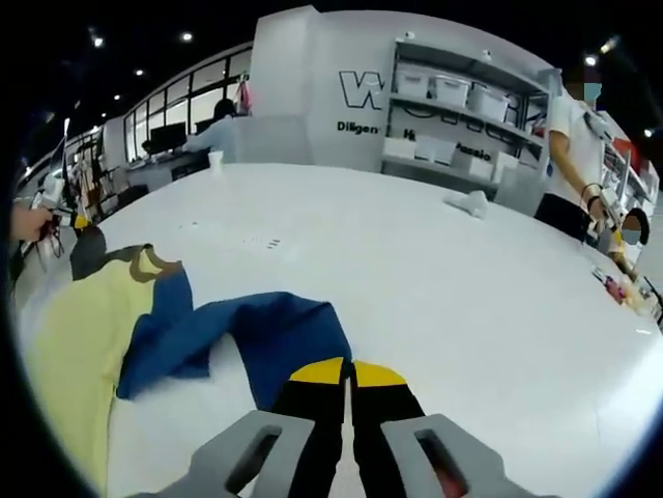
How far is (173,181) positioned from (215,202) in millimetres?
1858

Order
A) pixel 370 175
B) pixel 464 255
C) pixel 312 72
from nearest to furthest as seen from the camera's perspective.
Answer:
pixel 464 255 < pixel 370 175 < pixel 312 72

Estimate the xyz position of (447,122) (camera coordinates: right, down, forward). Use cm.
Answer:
(108.9, -143.1, 178.4)

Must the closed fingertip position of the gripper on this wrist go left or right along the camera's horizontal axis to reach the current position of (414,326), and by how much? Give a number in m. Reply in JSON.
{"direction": "right", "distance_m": 0.062}

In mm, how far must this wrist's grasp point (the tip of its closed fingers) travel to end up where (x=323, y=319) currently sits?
59

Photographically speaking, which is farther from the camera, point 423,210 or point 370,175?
point 370,175

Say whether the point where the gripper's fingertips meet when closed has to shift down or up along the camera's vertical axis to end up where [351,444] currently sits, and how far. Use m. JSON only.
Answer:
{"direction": "down", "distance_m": 0.072}

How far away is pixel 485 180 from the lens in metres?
1.507

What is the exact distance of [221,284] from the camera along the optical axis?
0.763 ft

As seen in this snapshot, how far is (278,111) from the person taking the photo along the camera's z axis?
2.016 metres

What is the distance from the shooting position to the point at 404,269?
11.33 inches

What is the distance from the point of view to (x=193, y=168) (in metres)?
1.731

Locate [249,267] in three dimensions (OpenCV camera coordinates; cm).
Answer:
(-12.1, 0.9, 26.5)

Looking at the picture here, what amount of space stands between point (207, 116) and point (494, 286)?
4473 mm

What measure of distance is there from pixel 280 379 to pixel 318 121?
8.455ft

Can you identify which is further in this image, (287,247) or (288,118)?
(288,118)

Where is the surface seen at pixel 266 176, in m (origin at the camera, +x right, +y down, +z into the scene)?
(-0.249, -0.271, 0.653)

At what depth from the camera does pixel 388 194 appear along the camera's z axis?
565 millimetres

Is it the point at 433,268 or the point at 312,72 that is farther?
the point at 312,72

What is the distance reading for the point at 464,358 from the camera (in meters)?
0.174

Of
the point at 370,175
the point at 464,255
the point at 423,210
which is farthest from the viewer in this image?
the point at 370,175

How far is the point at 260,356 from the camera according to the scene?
0.523 feet

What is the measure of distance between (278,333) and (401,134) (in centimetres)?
237.3

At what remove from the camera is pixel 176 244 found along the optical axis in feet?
0.972

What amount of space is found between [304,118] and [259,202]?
97.1cm

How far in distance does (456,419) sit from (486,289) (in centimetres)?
19.6

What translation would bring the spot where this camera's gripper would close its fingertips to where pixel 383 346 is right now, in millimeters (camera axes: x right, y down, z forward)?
(26, 23, 60)
